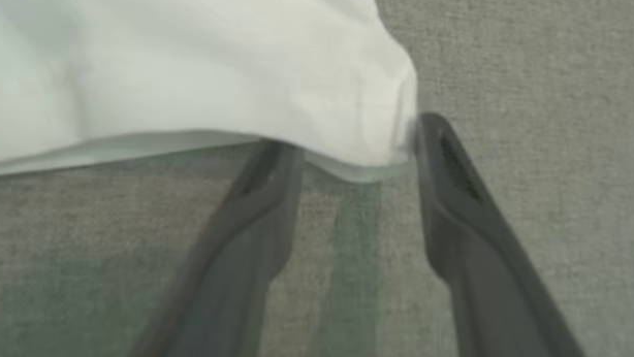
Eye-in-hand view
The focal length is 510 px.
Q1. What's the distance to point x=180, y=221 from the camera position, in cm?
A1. 11.7 cm

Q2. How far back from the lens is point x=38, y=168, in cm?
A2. 11.0 cm

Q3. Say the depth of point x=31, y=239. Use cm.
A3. 10.9 cm

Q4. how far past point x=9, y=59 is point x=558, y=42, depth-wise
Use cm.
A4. 5.3 cm

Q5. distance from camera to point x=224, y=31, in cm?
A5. 11.3 cm

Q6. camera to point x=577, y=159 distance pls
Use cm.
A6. 15.3 cm

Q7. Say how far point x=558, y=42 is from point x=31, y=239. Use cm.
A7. 15.5 cm

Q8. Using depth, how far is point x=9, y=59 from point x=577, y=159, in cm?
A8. 15.2 cm

